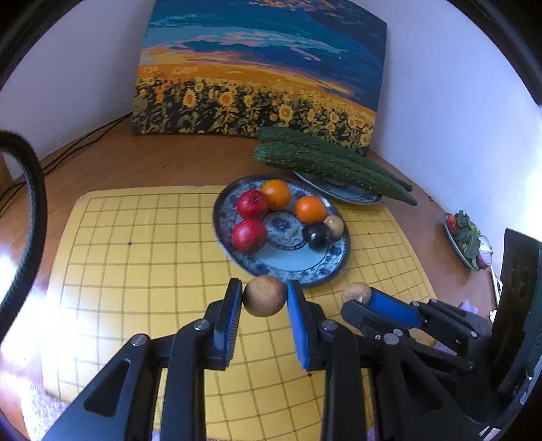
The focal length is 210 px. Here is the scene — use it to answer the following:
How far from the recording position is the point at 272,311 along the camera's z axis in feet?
0.378

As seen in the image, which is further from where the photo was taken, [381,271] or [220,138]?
[220,138]

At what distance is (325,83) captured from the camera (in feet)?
1.032

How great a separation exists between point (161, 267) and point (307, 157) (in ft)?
0.680

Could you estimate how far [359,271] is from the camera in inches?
8.36

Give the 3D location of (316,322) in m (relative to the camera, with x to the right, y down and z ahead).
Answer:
(0.024, 0.040, 0.083)

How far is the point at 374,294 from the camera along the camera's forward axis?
14.5 centimetres

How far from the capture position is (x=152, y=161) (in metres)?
0.258

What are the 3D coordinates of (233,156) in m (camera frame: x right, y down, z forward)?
(-0.044, -0.114, 0.301)

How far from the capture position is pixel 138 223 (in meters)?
0.186

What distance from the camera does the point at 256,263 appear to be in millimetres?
185

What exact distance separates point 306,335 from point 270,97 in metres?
0.371

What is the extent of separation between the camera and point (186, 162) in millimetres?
271

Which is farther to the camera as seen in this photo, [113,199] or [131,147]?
[131,147]

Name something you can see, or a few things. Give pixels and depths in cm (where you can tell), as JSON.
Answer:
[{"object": "small plate", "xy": [458, 243]}, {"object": "round brown fruit", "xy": [264, 296], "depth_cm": 11.3}, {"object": "blue patterned plate", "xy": [306, 271], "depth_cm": 19.1}, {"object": "yellow grid mat", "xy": [136, 258], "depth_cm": 16.3}]

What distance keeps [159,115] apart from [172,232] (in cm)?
24.0

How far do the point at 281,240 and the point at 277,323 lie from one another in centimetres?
8.5

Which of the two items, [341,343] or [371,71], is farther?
[371,71]
